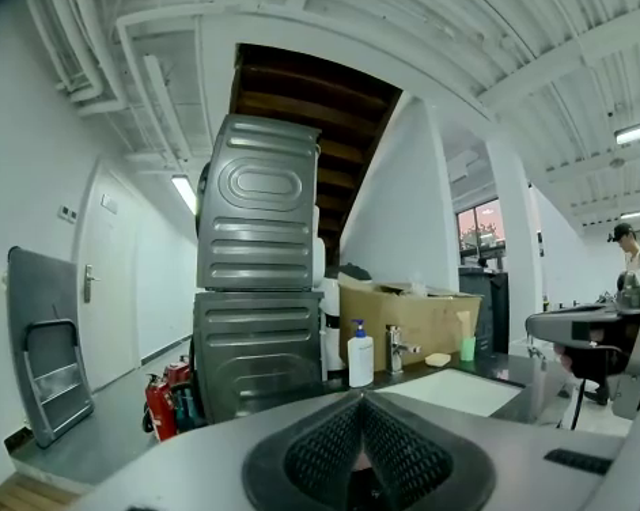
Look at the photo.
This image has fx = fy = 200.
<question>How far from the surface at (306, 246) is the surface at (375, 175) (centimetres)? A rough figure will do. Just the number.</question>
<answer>156</answer>
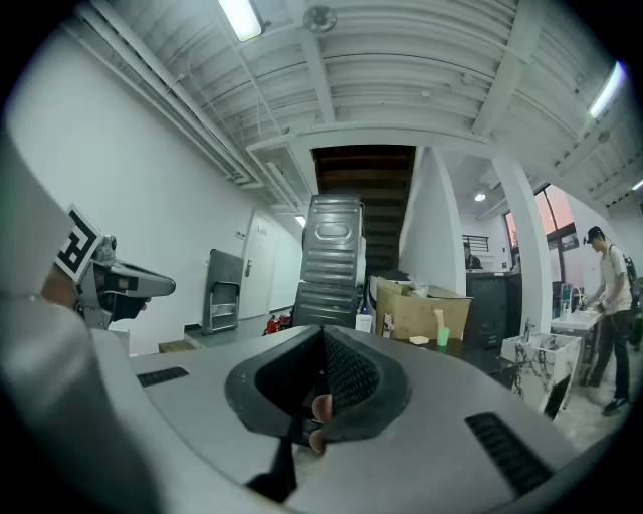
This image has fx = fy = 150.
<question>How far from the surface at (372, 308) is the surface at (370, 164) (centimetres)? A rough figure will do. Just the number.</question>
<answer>179</answer>
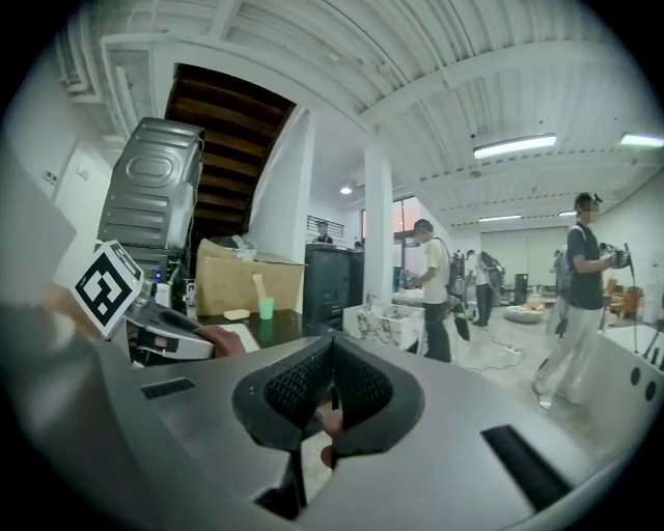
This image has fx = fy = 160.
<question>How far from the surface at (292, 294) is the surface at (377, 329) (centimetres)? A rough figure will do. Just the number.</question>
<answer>56</answer>
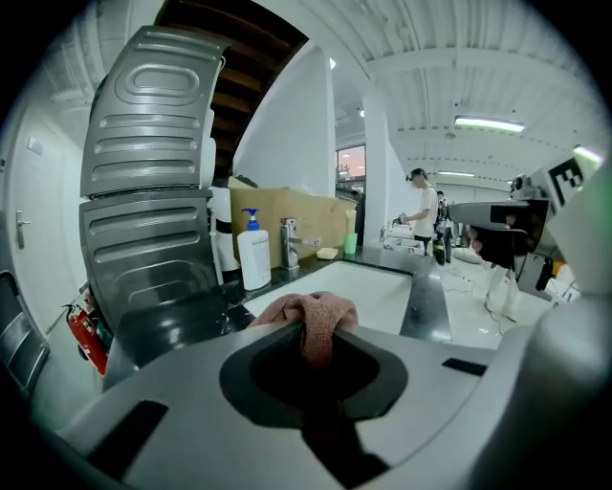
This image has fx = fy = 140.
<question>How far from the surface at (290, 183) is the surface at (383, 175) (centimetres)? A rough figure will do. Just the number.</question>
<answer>108</answer>
